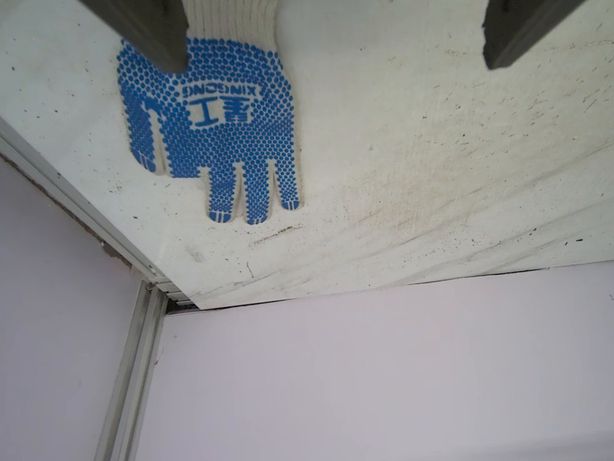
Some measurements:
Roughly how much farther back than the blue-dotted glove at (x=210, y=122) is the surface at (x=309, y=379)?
It's 18.5 cm farther away.
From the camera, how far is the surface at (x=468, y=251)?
I'd say 39.0 cm.
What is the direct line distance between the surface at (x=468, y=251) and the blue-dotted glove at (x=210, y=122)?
Roughly 33.7 cm.
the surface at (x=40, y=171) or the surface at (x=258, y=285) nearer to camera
Closer: the surface at (x=40, y=171)
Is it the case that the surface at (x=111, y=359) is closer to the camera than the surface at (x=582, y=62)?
Nope
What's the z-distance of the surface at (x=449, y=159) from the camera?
It's 26.9 cm away.
